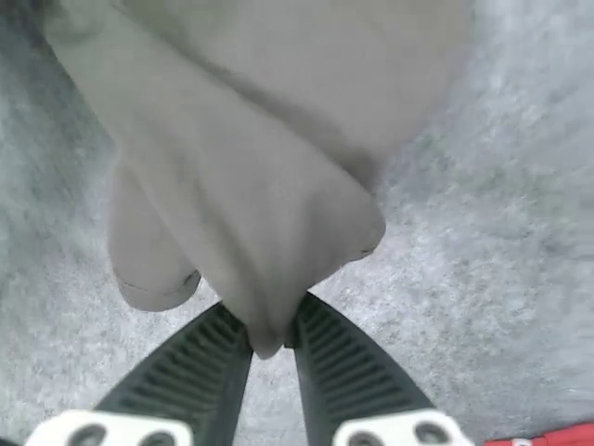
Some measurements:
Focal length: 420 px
I need to know: is the spot at (x=384, y=398) nearer the camera than the spot at (x=411, y=230) is? Return JSON.
Answer: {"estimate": true}
What is the distance between the spot at (x=110, y=272) and the spot at (x=411, y=230), measured point to point? (in centimeters) Return JSON.
Answer: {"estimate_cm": 15.8}
In this picture, how far from the camera is the spot at (x=37, y=203)? (in centimeters) Return JSON.
Answer: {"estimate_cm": 20.6}
